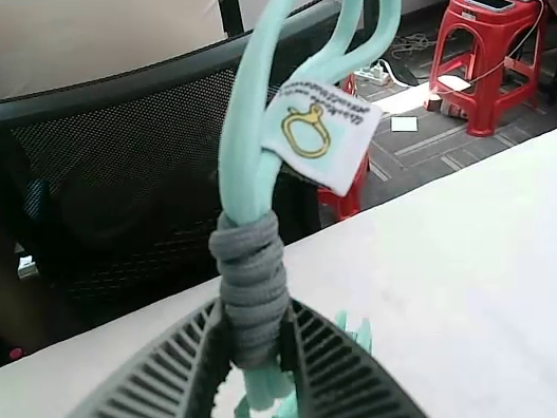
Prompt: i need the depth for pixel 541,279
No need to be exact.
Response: Roughly 49 centimetres from the viewpoint.

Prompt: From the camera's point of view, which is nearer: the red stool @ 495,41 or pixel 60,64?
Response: Pixel 60,64 is closest.

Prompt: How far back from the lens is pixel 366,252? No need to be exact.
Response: About 55 centimetres.

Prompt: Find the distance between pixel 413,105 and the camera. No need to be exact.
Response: 226 centimetres from the camera.

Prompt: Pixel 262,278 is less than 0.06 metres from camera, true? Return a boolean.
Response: False

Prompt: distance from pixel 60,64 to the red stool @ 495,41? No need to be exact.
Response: approx 168 centimetres

